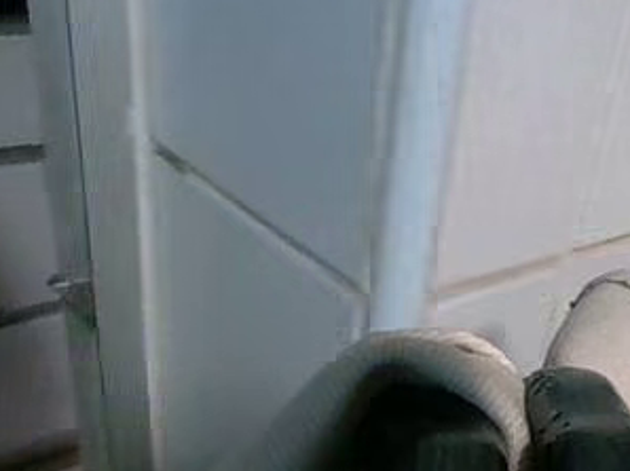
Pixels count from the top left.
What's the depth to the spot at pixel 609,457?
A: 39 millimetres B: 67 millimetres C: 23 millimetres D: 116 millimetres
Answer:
B
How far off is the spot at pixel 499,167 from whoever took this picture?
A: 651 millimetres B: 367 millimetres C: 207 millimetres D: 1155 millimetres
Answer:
C
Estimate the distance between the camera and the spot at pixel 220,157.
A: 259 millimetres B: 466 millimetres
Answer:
A
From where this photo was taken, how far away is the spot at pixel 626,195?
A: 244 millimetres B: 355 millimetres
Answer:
A
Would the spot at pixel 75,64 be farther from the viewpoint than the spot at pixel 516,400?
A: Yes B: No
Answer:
A
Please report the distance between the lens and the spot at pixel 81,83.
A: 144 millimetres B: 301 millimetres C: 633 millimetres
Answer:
B
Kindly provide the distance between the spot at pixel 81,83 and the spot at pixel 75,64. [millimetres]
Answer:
6 millimetres
